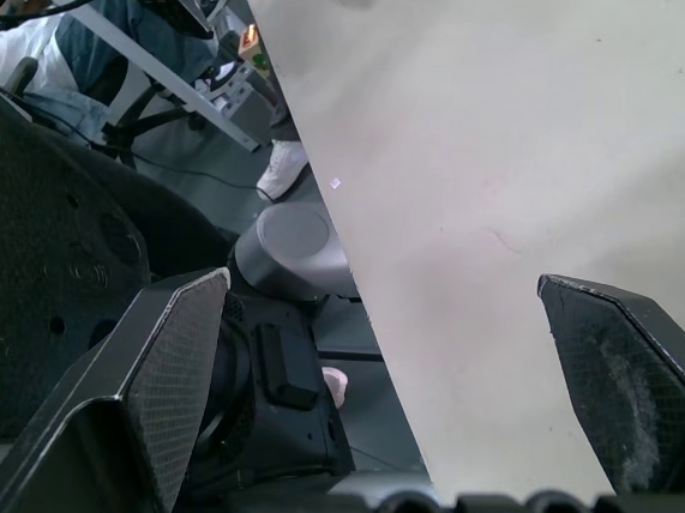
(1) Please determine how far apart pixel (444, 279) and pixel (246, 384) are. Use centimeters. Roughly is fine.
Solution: 18 centimeters or so.
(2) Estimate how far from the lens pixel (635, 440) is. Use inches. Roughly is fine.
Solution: Estimated at 3 inches.
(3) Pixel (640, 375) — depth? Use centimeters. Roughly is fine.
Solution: 7 centimeters or so.
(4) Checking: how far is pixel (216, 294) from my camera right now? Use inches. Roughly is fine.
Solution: The depth is 4 inches.
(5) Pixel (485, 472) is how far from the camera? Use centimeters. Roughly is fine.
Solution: Somewhere near 13 centimeters.
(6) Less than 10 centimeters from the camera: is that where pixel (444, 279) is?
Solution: No
